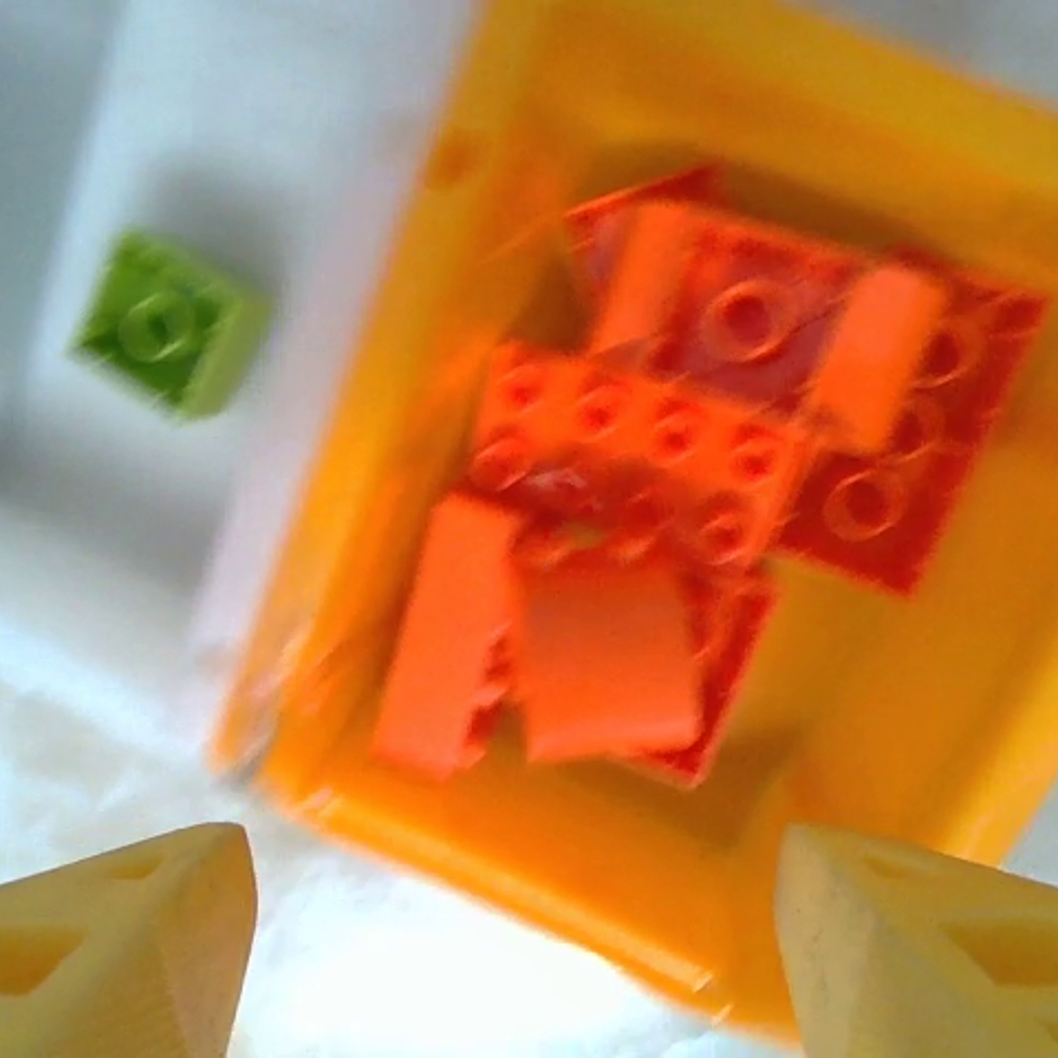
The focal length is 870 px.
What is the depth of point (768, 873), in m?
0.194
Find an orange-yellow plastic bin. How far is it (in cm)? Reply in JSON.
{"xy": [1039, 662], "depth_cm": 12.8}
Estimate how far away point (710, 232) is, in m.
0.157
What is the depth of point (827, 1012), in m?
0.080
